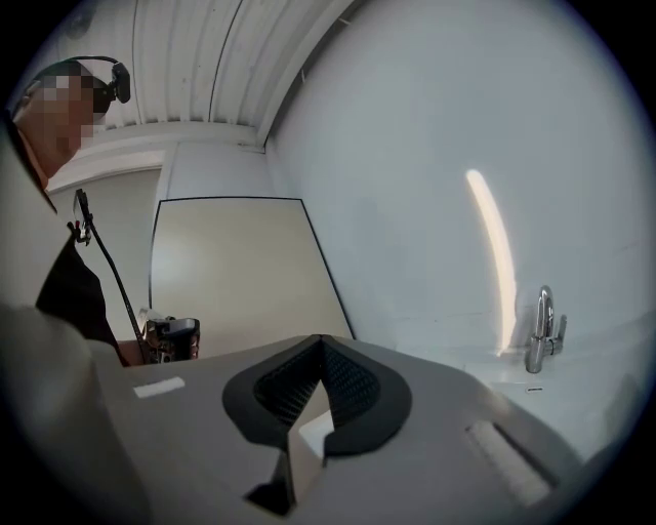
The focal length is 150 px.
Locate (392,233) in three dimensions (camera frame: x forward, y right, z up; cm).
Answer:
(58.5, 27.5, 11.2)

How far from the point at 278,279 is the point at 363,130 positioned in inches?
32.91

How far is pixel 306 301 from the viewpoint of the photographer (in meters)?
0.784

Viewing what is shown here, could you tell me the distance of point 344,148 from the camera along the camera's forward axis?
701 millimetres

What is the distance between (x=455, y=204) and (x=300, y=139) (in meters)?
1.157

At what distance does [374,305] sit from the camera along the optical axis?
70.2cm

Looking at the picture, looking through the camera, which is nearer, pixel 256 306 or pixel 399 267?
pixel 399 267

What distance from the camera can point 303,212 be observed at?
104.7 centimetres

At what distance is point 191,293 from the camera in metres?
0.538

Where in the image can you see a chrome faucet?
(543, 329)

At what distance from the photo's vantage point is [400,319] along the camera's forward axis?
59.6 cm

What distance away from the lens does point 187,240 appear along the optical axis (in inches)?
23.83

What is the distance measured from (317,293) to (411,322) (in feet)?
1.588

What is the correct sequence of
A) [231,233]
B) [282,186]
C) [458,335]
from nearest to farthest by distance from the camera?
[458,335], [231,233], [282,186]

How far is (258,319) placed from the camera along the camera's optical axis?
63.9 centimetres

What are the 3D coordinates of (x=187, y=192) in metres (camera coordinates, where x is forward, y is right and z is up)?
(1.005, -1.160, 0.588)

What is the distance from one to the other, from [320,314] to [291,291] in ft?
0.630

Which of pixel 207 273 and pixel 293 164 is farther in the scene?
pixel 293 164
